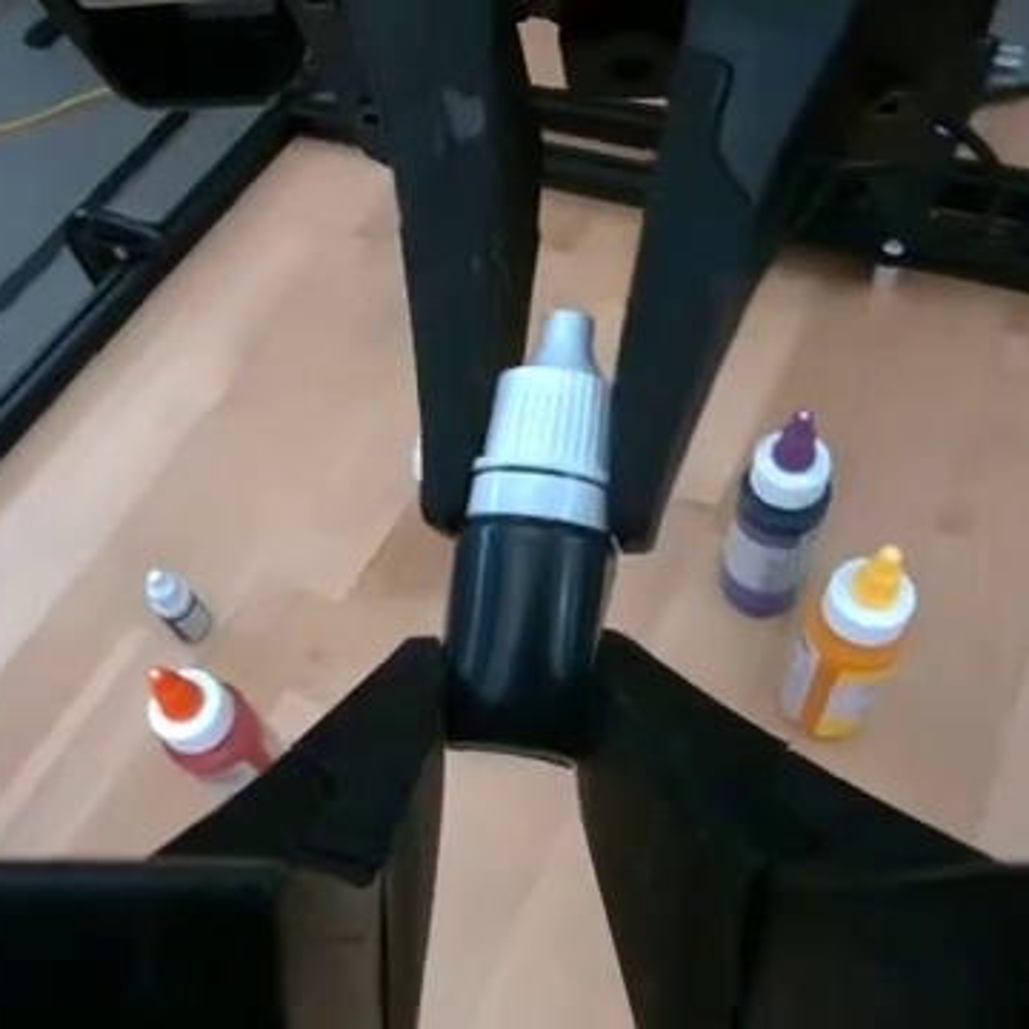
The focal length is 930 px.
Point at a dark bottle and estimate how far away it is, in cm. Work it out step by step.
Pixel: (521, 584)
Opposite edges: (507, 746), (570, 310)
Size in the image = sqrt((570 - 507)**2 + (746 - 310)**2) = 441 px
Actual size ~ 5.0 cm
Depth = focal length * actual size / size in the image = 930 * 5.0 / 441 = 10.5 cm
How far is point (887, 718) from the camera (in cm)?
37.6
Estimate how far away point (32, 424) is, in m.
0.56
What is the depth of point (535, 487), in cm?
10.0
